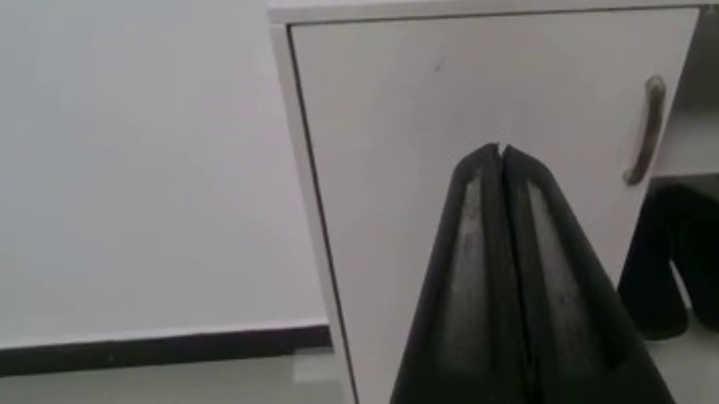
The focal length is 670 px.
more remote of point x=181, y=376 and point x=689, y=396	point x=181, y=376
distance camera to point x=195, y=9 (cm)	71.2
straight-line distance point x=49, y=354 to point x=689, y=396 (cm)	99.0
estimated depth of point x=149, y=368 (cm)	116.8
more remote of point x=354, y=19 and point x=366, y=171	point x=366, y=171
point x=49, y=354 z-depth (cm)	113.0
